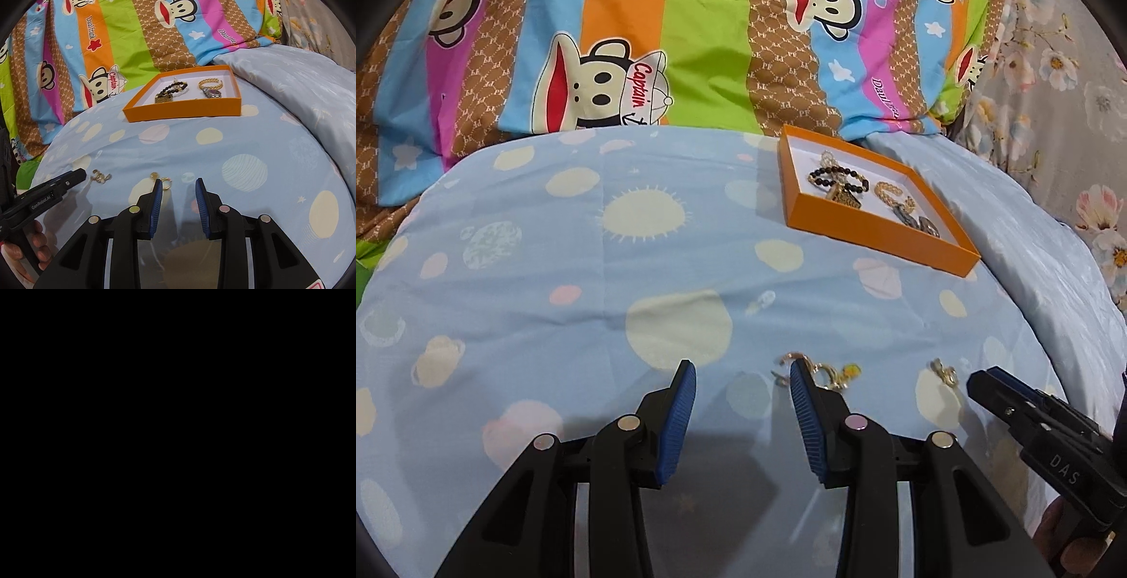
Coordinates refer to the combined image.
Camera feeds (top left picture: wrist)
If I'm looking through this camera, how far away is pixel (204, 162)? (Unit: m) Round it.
Approx. 0.15 metres
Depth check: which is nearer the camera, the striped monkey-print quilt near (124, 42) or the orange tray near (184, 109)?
The orange tray
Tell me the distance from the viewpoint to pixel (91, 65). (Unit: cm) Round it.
Approx. 41 centimetres
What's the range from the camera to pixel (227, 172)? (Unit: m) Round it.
Approx. 0.14 metres
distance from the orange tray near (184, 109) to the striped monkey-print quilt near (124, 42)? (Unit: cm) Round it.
Approx. 48 centimetres
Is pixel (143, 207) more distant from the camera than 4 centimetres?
Yes
